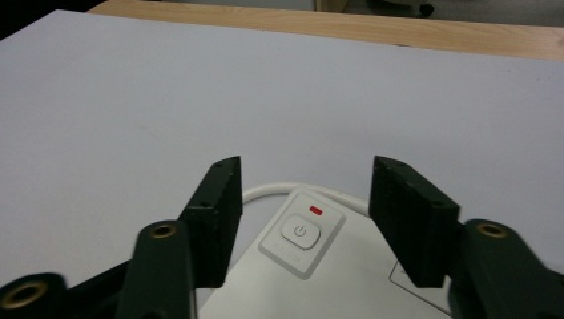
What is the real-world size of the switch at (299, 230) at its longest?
0.7 inches
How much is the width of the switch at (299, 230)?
0.5 inches
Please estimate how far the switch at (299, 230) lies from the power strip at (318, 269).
0.8 inches
